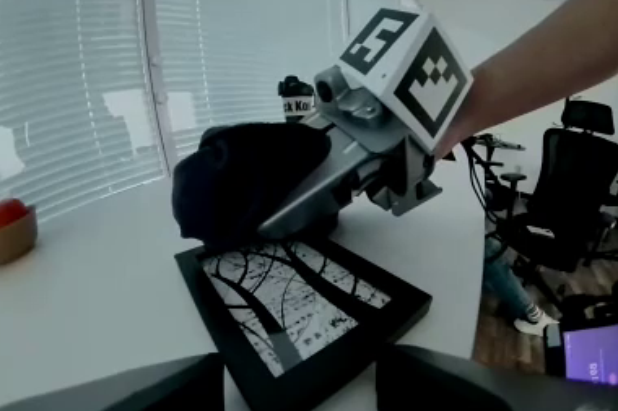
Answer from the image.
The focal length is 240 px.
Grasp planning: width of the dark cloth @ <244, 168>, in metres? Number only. 0.070
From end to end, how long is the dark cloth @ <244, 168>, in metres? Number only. 0.104
